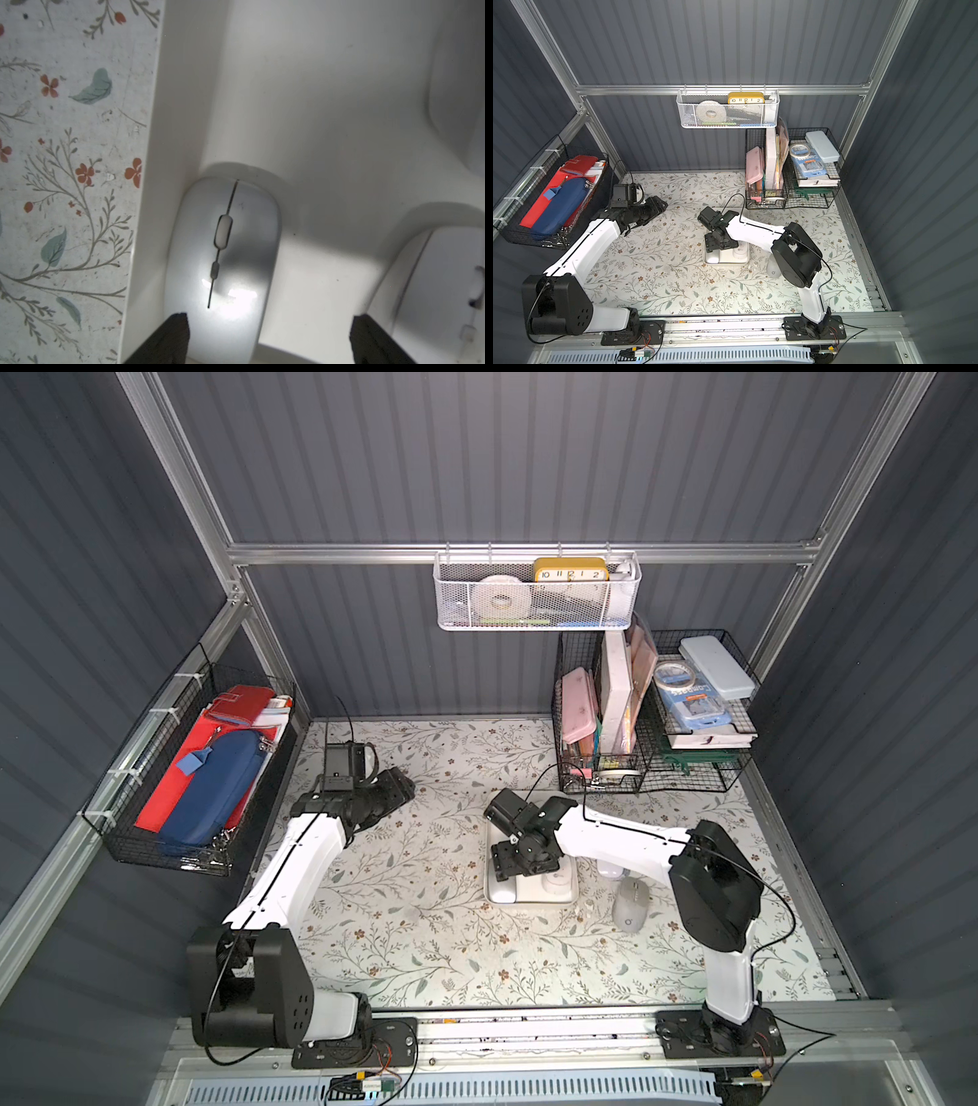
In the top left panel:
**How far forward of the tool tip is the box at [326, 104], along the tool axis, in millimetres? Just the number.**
57

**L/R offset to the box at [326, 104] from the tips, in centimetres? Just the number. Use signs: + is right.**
2.4

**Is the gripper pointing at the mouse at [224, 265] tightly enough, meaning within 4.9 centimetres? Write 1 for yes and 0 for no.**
1

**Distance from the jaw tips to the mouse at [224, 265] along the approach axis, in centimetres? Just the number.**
2.4

